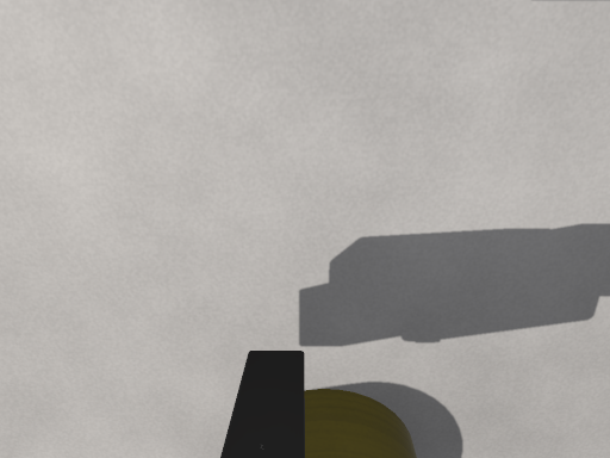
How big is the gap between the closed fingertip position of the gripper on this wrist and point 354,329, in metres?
0.03

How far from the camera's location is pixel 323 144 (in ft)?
0.27

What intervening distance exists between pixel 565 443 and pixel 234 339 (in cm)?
8.4

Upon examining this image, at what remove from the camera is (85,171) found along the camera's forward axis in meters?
0.08

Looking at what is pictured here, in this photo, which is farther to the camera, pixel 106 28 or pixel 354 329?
pixel 354 329

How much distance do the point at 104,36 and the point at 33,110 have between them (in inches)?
0.73

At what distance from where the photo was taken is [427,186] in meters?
0.09

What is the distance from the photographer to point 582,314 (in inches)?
3.80

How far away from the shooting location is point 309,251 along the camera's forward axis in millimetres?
91

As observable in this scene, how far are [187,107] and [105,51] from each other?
0.02m

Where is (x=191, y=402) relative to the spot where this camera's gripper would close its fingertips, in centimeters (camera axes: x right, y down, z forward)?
(-6.1, 1.2, 2.4)

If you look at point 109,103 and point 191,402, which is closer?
point 109,103

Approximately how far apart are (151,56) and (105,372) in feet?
0.22

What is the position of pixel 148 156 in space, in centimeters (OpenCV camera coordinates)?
(-2.8, -1.3, 8.3)

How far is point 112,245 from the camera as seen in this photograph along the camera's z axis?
0.295 ft

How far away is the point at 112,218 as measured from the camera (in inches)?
3.46

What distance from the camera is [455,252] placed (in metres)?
0.09

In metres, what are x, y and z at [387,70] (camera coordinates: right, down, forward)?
(0.014, -0.027, 0.078)

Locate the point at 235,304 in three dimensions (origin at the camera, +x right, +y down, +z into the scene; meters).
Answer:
(-0.014, 0.016, 0.095)

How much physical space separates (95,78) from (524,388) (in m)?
0.11

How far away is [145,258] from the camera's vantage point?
0.299 feet

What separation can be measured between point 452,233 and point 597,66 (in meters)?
0.04
